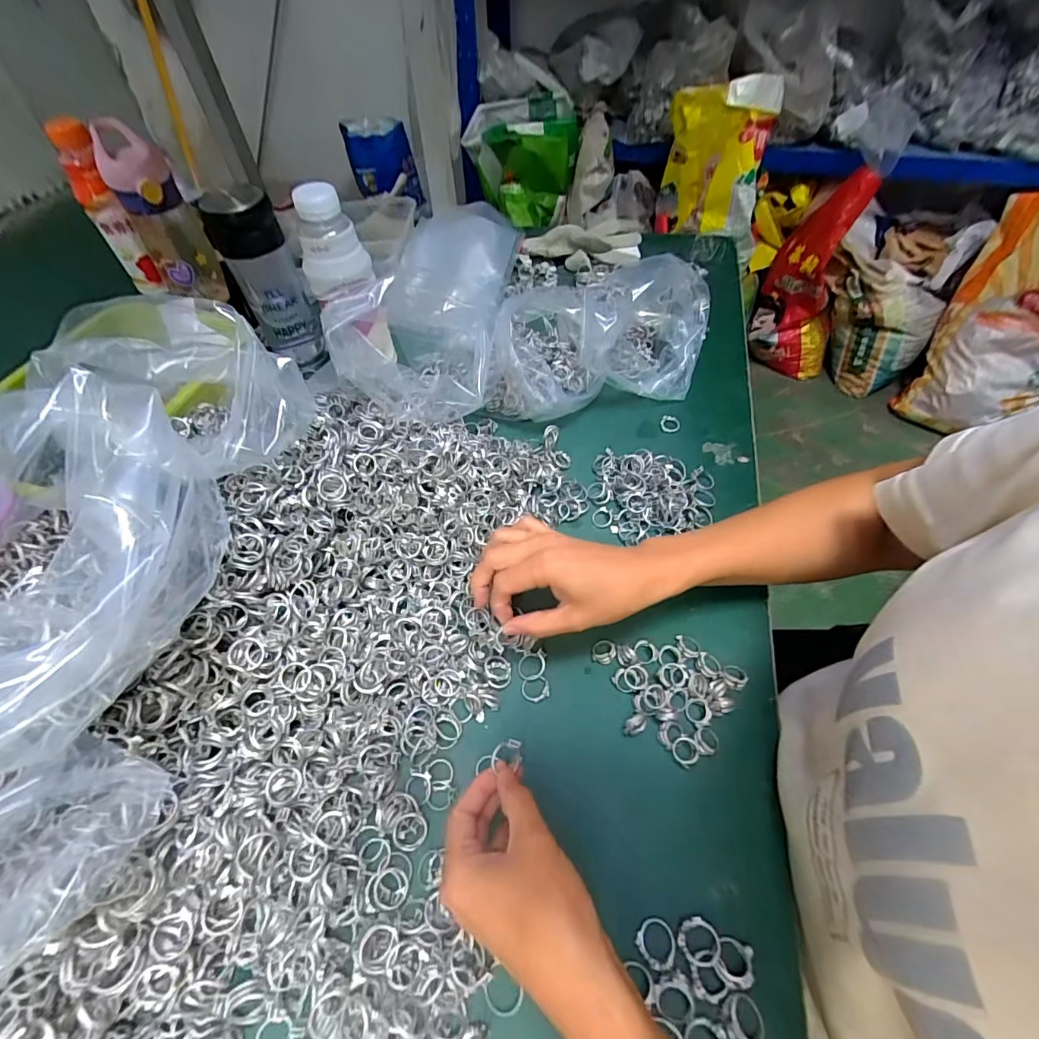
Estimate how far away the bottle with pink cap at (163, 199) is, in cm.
60.9
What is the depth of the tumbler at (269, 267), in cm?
54.2
